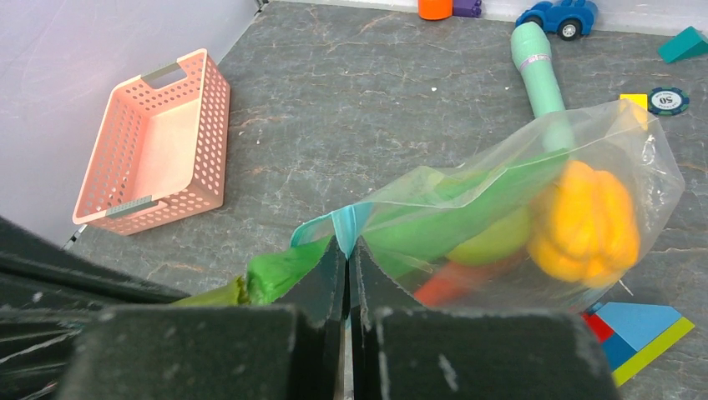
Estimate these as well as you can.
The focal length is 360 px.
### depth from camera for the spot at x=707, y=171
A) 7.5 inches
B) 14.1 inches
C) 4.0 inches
B

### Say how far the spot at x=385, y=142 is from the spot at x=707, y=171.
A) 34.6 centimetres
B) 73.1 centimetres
A

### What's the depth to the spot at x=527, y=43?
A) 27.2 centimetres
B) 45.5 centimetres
B

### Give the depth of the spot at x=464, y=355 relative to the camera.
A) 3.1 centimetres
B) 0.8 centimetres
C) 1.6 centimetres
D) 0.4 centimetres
A

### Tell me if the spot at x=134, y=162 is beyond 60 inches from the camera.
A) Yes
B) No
B

